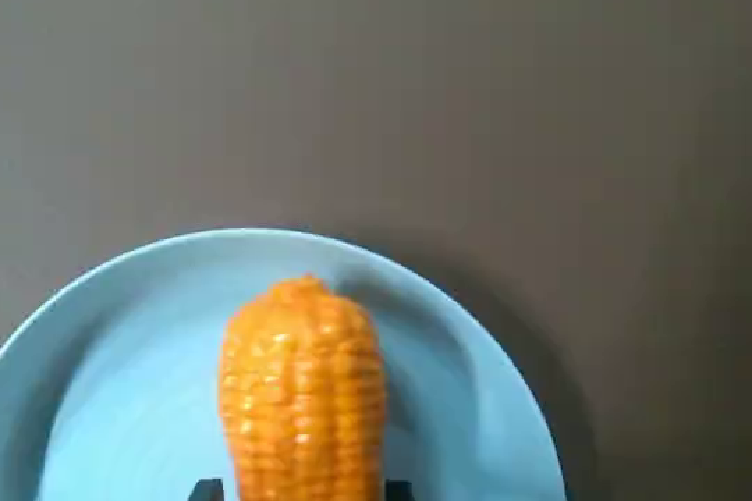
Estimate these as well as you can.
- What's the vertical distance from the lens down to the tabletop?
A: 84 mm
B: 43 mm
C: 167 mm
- C
